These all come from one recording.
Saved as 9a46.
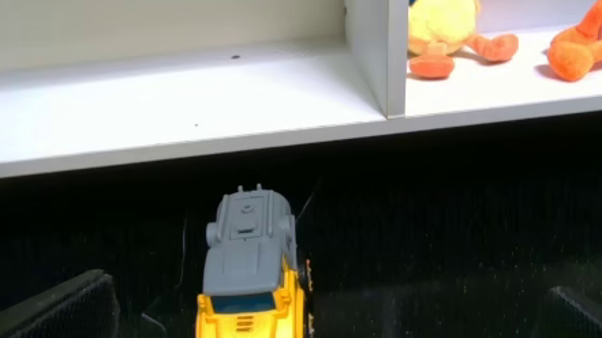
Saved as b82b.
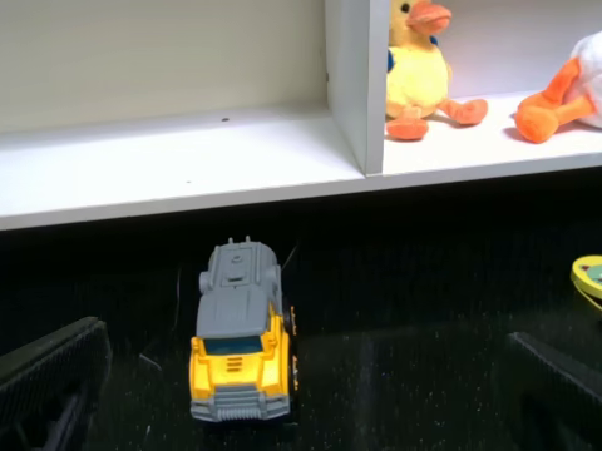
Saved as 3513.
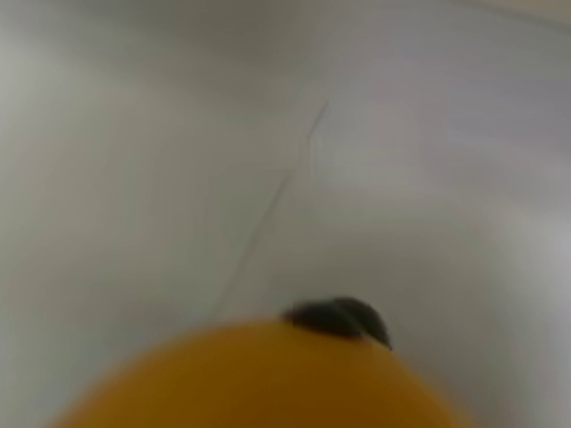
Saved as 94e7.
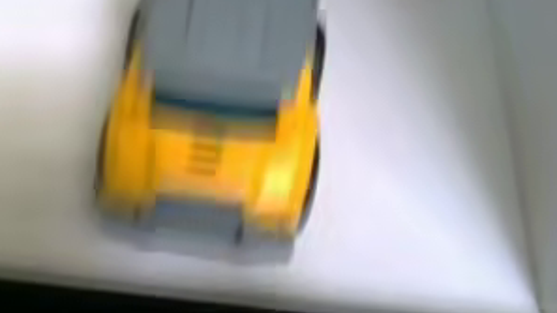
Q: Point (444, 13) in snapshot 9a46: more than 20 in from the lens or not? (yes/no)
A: No.
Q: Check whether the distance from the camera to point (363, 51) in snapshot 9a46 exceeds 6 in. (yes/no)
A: Yes.
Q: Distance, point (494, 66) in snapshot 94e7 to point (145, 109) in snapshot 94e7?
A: Approximately 6 in.
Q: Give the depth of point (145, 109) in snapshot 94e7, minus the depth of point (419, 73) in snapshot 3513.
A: -4 in.
